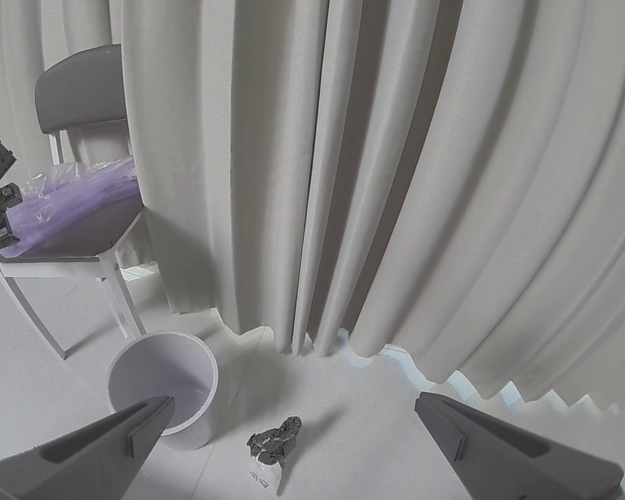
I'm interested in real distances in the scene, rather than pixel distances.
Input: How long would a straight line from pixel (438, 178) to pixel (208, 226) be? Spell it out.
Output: five hundred forty-two millimetres
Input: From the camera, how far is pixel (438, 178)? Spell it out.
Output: four hundred forty-two millimetres
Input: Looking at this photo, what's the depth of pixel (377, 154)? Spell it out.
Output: four hundred four millimetres
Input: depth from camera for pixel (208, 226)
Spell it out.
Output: six hundred fifty-four millimetres
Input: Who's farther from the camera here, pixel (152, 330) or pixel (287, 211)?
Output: pixel (152, 330)
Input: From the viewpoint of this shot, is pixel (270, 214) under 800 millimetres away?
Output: yes
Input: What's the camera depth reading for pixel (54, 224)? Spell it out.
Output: three hundred seventy-three millimetres
